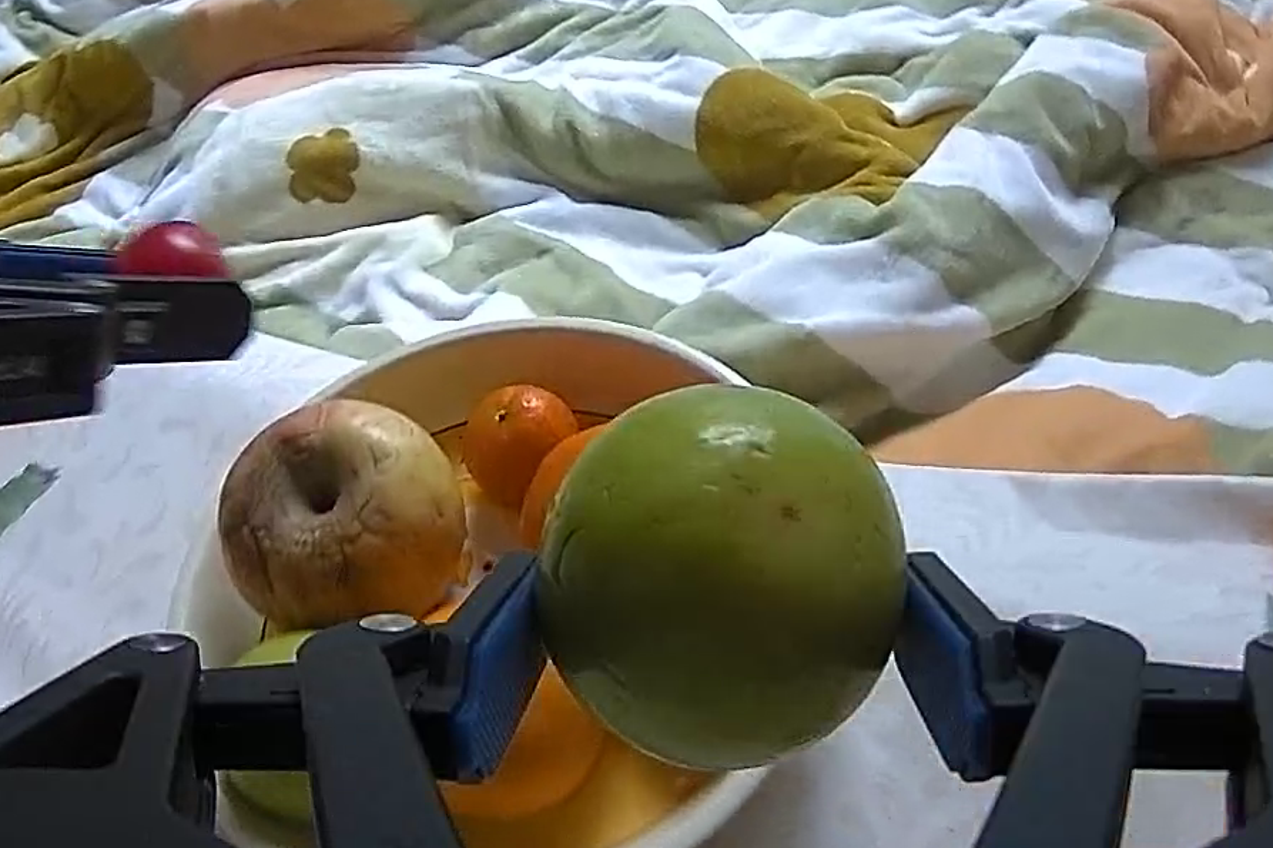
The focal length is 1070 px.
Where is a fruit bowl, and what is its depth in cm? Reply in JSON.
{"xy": [639, 805], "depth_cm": 25.2}
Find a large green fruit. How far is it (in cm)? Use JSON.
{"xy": [726, 542], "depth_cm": 11.2}
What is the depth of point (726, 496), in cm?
11.4
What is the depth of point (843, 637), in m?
0.114
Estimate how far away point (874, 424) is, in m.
0.540
